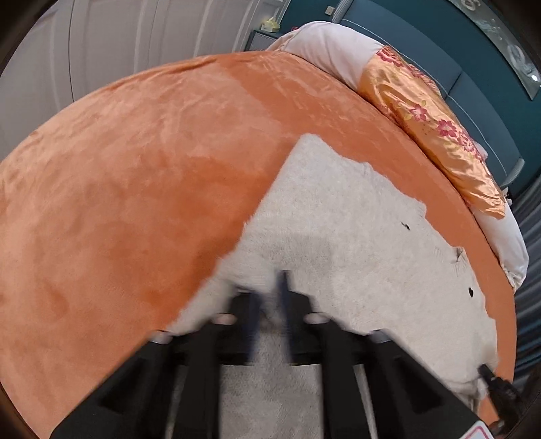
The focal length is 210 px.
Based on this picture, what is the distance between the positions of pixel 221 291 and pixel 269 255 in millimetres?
39

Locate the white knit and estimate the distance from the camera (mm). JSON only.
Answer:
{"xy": [355, 243], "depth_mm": 167}

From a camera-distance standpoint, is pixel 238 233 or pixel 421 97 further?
pixel 421 97

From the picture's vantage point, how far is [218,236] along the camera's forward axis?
14.1cm

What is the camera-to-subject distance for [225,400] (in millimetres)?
87

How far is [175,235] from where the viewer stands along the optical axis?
0.130 m

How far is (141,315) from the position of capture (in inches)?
3.82

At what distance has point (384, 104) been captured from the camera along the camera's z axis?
52.6 centimetres

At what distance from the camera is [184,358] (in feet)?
0.216

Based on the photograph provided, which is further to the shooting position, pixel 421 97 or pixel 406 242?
pixel 421 97

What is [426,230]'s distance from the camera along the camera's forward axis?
24.3 cm

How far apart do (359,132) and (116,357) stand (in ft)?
1.469

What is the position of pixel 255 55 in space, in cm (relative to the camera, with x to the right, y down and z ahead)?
(-4.1, -44.7, 40.8)

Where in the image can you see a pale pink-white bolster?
(331, 44)

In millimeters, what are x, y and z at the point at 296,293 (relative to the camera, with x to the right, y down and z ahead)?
(12, 32, 98)

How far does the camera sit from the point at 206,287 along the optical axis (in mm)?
111

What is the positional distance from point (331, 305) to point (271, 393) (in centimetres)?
7.1

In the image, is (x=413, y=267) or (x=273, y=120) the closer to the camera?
(x=413, y=267)

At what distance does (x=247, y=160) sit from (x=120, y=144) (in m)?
0.125
